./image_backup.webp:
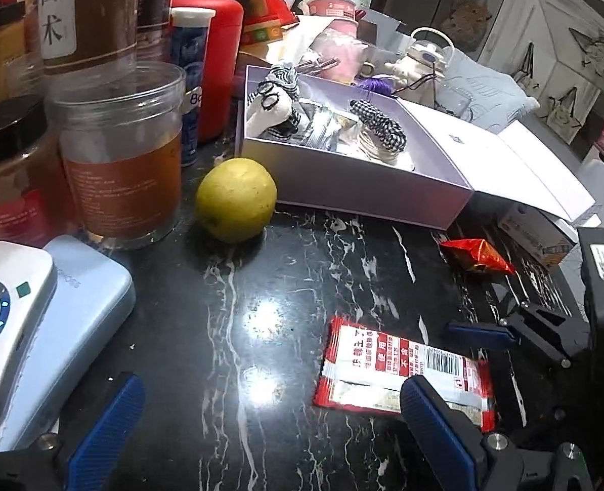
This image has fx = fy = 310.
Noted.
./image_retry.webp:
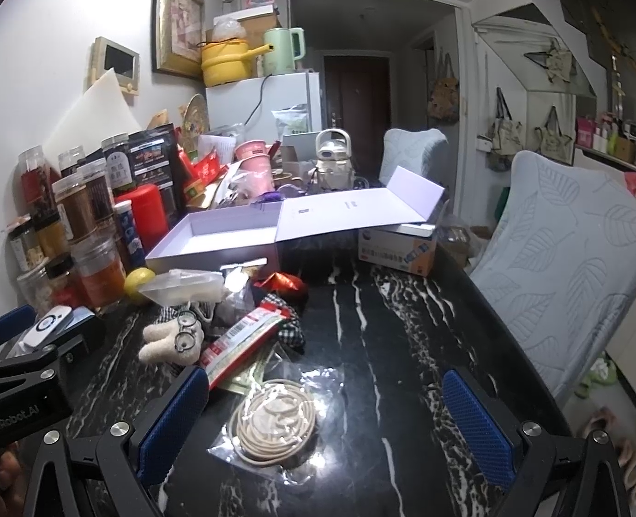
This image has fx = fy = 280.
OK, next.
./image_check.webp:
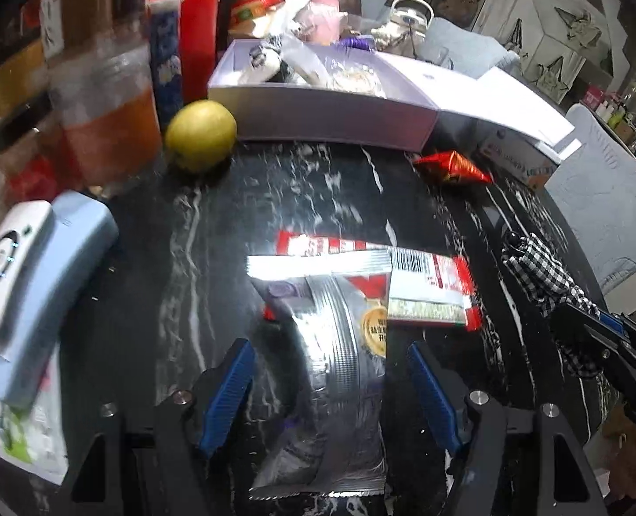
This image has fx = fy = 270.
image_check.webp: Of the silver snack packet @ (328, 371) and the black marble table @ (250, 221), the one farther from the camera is the black marble table.
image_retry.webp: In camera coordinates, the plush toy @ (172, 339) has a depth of 22.8 cm.
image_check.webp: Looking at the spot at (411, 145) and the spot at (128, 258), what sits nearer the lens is the spot at (128, 258).
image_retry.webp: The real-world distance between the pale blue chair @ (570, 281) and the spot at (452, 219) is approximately 174.5 cm.
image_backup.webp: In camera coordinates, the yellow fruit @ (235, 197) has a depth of 18.8 cm.
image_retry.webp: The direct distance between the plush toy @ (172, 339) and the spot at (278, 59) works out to 125.4 cm.
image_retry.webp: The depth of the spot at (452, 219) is 199.1 cm.
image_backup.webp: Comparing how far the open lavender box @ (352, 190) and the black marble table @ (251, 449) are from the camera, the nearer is the black marble table.
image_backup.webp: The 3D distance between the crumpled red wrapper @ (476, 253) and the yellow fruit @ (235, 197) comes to 21.4 cm.
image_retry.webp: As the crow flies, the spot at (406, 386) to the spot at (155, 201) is 51.4 cm.
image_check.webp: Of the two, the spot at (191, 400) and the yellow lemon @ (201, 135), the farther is the yellow lemon @ (201, 135).
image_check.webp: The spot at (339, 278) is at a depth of 11.5 cm.
